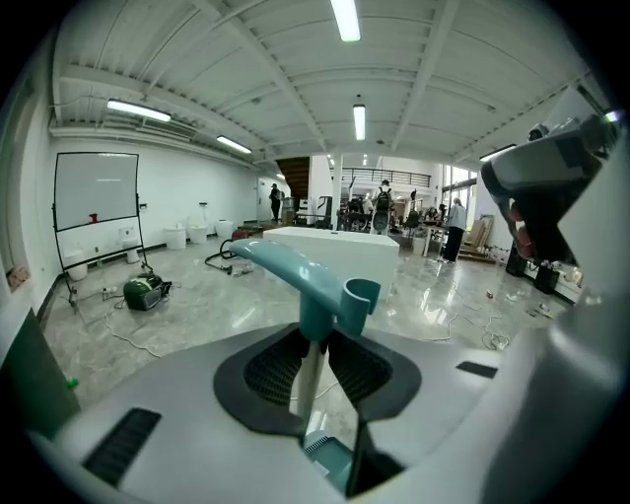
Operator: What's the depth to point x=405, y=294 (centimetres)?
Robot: 163.3 centimetres.
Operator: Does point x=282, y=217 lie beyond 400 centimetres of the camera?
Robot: Yes.
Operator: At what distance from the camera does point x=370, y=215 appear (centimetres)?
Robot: 415.1 centimetres.
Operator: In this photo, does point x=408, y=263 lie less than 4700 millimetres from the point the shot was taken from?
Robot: Yes.
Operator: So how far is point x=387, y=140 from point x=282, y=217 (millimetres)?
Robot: 4342 millimetres.
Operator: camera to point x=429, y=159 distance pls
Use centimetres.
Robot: 333.6 centimetres.
